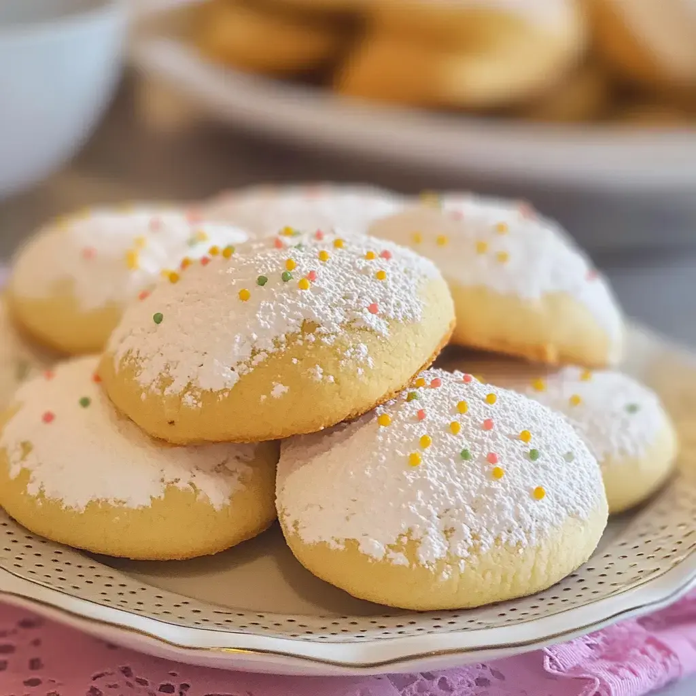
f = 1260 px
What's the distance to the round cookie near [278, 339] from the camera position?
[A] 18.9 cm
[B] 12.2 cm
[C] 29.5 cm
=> [A] 18.9 cm
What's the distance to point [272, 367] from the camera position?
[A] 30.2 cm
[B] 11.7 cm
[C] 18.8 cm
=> [C] 18.8 cm
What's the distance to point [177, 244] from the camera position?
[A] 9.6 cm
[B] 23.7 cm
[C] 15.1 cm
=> [B] 23.7 cm
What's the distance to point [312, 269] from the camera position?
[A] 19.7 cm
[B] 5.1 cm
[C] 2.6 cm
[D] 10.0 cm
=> [A] 19.7 cm
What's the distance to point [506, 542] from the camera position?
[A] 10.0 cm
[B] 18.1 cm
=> [B] 18.1 cm
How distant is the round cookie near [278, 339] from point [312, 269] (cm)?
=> 1.4 cm
